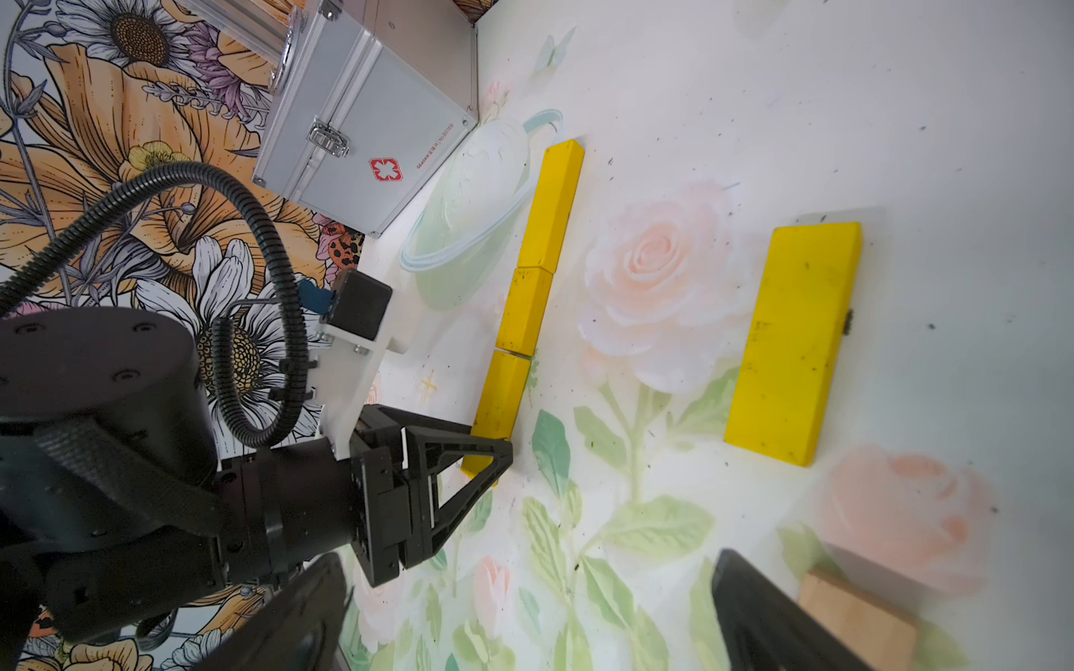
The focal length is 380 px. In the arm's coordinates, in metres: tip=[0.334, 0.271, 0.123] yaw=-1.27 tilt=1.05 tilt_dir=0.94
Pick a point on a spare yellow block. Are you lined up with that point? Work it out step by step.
Spare yellow block: at (792, 343)
Spot straight below the gripper: (712, 527)
Offset right in the image: about 0.046 m
Offset up in the image: about 0.071 m
Image right, in the arm's axes = (cos(yaw), sin(yaw)) = (cos(-1.27), sin(-1.27)) = (0.296, -0.955)
Image up, in the arm's axes = (-sin(yaw), cos(yaw)) = (0.955, 0.296)
Move = offset right * image right + offset up * image up = 0.046 * (0.296, -0.955) + 0.071 * (0.955, 0.296) = (0.081, -0.023) m
Target = tip + move = (0.334, 0.271) + (0.081, -0.023) = (0.415, 0.248) m
Length of the move = sqrt(0.081^2 + (-0.023)^2) = 0.084 m
Lined up (within 0.02 m)? 0.084 >= 0.02, so no
